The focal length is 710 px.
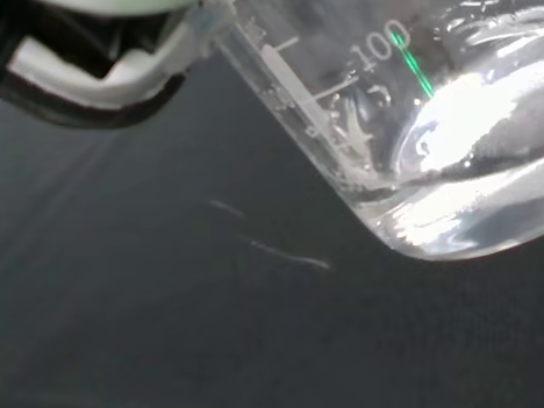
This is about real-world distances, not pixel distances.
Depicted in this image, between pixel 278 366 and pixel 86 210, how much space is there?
0.227 meters

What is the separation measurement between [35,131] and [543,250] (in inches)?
18.70

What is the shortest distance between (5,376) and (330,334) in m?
0.182

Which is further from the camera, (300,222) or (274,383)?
(300,222)

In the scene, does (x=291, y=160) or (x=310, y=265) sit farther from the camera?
(x=291, y=160)

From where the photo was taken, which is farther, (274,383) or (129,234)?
(129,234)

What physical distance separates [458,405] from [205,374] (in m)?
0.116

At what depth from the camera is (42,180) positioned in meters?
0.548

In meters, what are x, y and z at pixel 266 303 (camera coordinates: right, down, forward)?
(-0.002, 0.047, 0.336)

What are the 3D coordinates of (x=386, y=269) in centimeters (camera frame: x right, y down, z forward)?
(5.2, 2.9, 31.9)

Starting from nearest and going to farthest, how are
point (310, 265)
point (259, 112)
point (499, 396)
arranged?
point (499, 396) → point (310, 265) → point (259, 112)

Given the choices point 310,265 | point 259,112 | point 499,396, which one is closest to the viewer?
point 499,396

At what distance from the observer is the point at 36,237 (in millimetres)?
482

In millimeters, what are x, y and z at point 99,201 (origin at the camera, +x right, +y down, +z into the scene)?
(-115, -2, 483)

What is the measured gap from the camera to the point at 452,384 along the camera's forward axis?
26.0cm

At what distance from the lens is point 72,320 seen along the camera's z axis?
0.393m

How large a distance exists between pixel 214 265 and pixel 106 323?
2.48 inches

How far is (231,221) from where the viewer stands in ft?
1.311

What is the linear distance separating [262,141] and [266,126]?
0.055ft

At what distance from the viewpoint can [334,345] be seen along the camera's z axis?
0.979ft

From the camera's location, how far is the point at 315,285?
0.331 m

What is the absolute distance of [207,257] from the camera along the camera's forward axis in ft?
1.258

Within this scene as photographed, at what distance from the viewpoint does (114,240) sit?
1.435 ft
